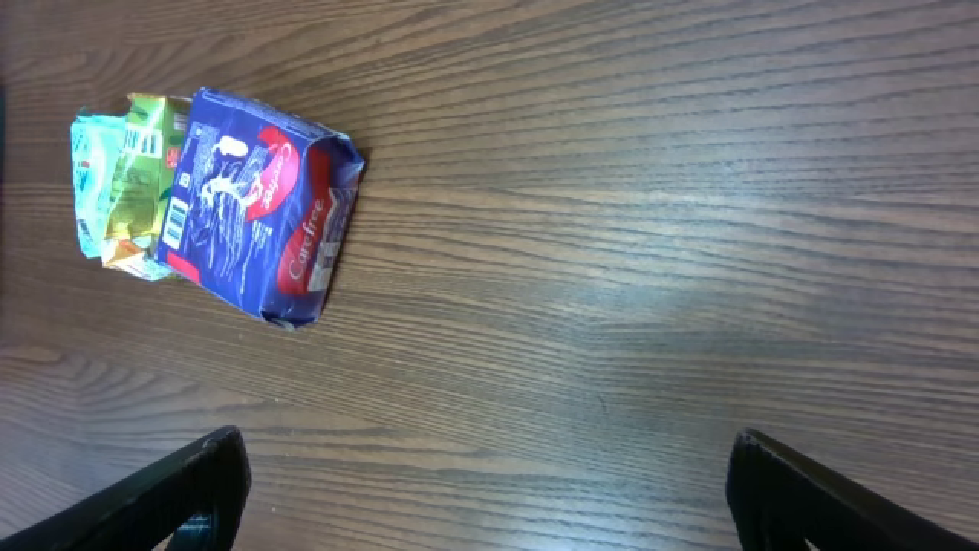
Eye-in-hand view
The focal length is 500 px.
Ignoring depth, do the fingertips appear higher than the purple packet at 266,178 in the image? No.
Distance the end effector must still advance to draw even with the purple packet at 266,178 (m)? Counting only the direction the gripper points, the purple packet at 266,178 is ahead of the jaw tips by 0.225 m.
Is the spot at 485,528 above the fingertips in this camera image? No.
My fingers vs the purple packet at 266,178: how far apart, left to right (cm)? The lateral offset of the purple packet at 266,178 from the gripper fingertips is 13.4 cm left.
